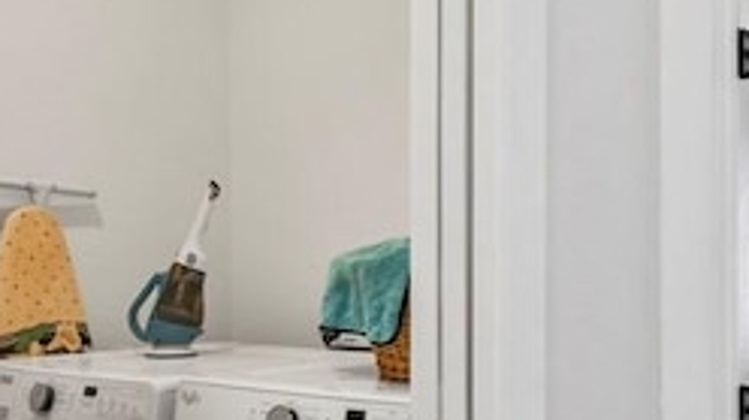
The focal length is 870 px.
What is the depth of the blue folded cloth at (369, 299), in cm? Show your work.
Endpoints: (371, 242), (371, 347)
True size ≈ 19.5 cm
Size in pixels = 347 - 242 = 105 px
Depth = focal length · true size / size in pixels = 870 · 19.5 / 105 = 161.6 cm
